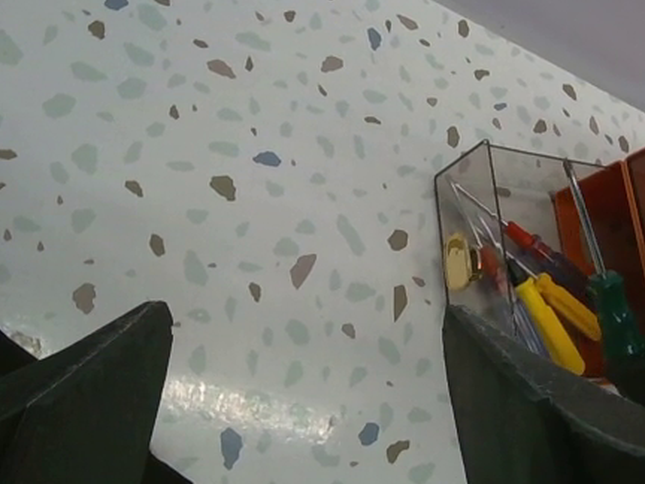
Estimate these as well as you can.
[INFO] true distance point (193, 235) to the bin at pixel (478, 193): 7.5 in
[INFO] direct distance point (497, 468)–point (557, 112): 19.9 in
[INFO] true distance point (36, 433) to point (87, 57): 13.2 in
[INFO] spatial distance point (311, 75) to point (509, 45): 8.8 in
